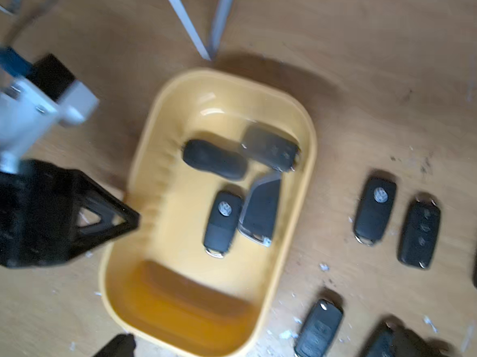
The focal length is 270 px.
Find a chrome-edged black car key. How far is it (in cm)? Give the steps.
Pixel: (375, 204)
Edge pixels: (358, 206), (390, 216)
Span in the image = sqrt((390 - 358)**2 + (216 - 206)**2) = 34 px
Real span ~ 3.4 cm
Distance = focal length * real span / span in the image = 270 * 3.4 / 34 = 27.0 cm
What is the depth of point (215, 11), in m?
0.342
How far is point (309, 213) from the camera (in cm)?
31.2
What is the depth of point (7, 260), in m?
0.172
